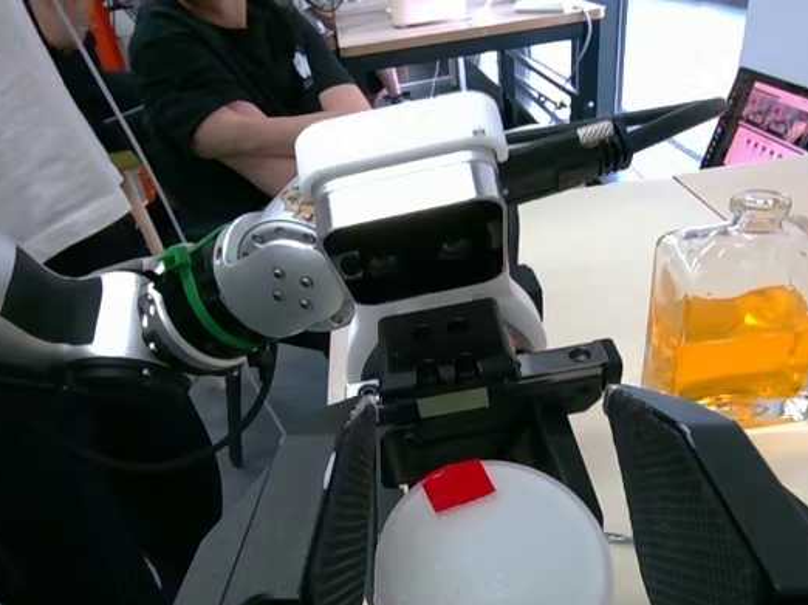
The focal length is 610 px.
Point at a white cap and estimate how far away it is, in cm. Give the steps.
Location: (494, 594)
Edges: (375, 599), (612, 599)
Span in the image = 612 - 375 = 237 px
Actual span ≈ 3.6 cm
Depth = focal length × actual span / span in the image = 610 × 3.6 / 237 = 9.3 cm
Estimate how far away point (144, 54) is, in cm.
94.7
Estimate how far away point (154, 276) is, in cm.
28.2
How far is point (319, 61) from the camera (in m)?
1.10
